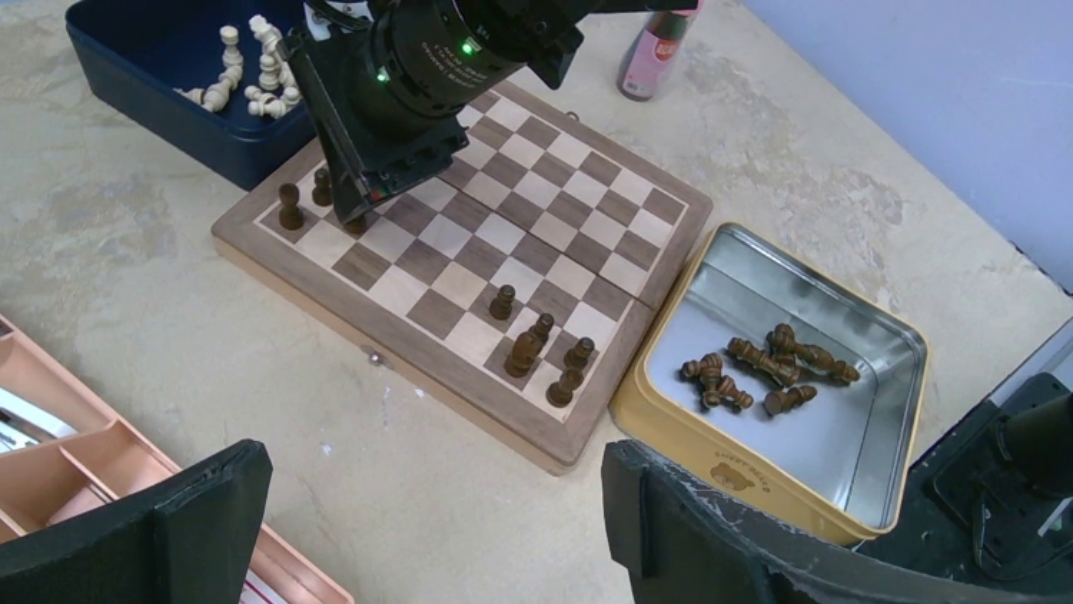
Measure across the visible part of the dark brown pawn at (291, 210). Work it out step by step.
Actual size ≈ 3.2 cm
Opposite edges: (291, 183), (291, 229)
Apparent size = 229 − 183 = 46 px
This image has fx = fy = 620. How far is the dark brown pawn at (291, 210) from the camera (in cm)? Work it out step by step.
Distance from the camera = focal length × actual size / apparent size = 620 × 3.2 / 46 = 43.1 cm
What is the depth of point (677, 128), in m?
0.607
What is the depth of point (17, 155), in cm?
43.8
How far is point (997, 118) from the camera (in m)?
0.639
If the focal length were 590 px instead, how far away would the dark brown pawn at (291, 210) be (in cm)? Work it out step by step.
Distance from the camera = focal length × actual size / apparent size = 590 × 3.2 / 46 = 41.0 cm
